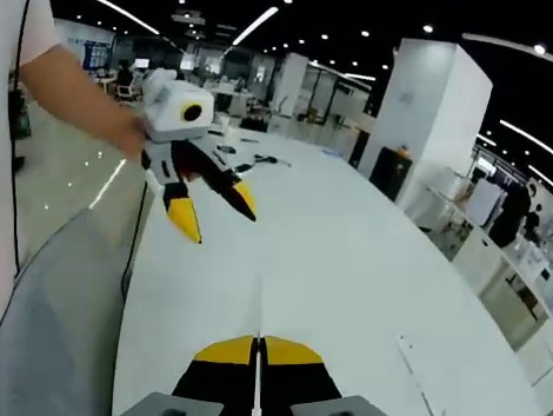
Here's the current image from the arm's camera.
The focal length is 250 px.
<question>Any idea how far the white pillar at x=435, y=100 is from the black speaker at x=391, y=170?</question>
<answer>Looks like 1.051 m.</answer>
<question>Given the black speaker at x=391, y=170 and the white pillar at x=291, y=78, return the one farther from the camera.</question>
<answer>Farther: the white pillar</answer>
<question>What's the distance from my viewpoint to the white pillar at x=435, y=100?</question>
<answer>Maybe 2.070 m.</answer>
